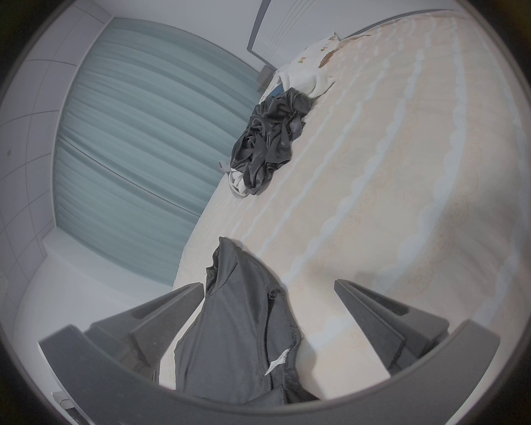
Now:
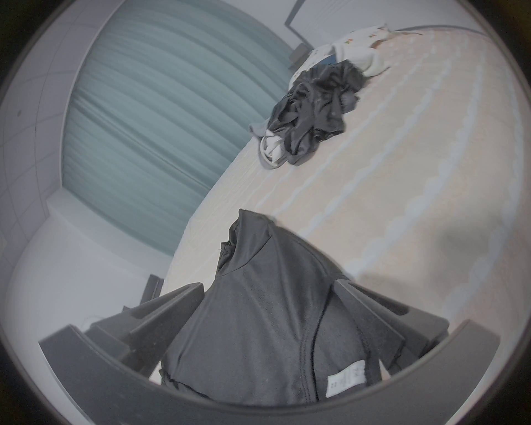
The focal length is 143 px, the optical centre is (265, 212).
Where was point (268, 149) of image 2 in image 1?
[235, 182]
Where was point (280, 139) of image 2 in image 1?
[241, 173]
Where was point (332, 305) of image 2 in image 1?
[275, 308]
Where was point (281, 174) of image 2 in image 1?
[247, 203]
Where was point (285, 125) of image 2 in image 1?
[244, 161]
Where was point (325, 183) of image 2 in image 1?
[273, 211]
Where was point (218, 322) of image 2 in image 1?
[209, 335]
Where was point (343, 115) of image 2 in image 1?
[292, 143]
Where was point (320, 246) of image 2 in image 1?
[268, 264]
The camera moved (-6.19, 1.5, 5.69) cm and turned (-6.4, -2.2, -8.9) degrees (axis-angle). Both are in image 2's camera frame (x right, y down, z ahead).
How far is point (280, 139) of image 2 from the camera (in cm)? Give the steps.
In image 1: (241, 173)
Lens distortion: too large to triangulate
Depth by eye: about 30.0 cm
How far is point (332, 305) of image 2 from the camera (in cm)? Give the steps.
In image 1: (275, 308)
Lens distortion: too large to triangulate
Depth by eye: about 10.9 cm
